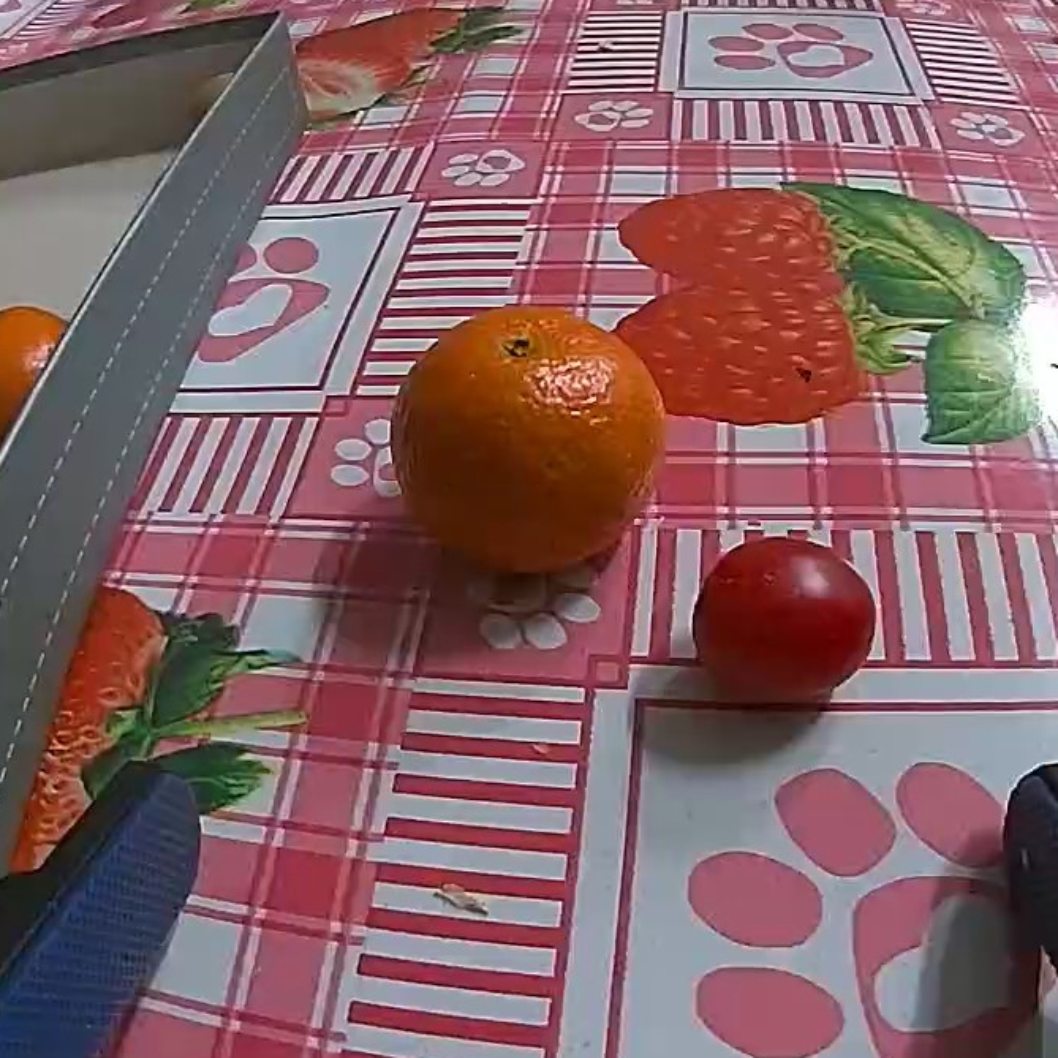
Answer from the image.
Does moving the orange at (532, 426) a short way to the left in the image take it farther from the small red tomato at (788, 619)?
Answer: yes
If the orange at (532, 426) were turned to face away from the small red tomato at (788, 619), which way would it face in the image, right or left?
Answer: left
